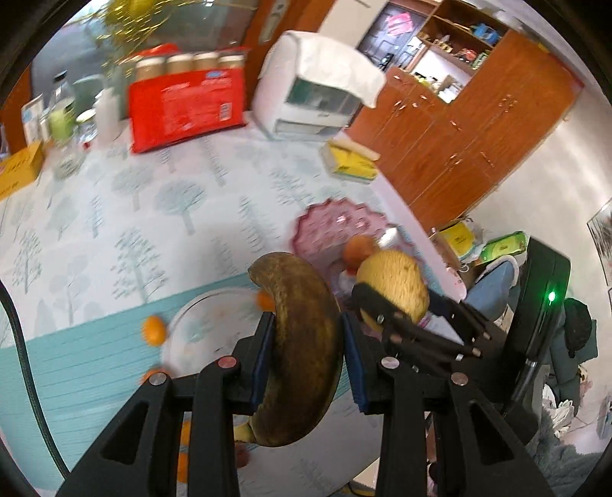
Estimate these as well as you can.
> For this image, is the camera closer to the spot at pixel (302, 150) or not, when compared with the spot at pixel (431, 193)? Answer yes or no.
Yes.
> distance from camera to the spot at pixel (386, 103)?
67.9 in.
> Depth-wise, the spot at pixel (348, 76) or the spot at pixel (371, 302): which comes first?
The spot at pixel (371, 302).
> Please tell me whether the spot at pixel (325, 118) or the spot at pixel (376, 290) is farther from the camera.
The spot at pixel (325, 118).
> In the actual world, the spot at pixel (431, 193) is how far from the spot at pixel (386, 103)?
36.8 in.
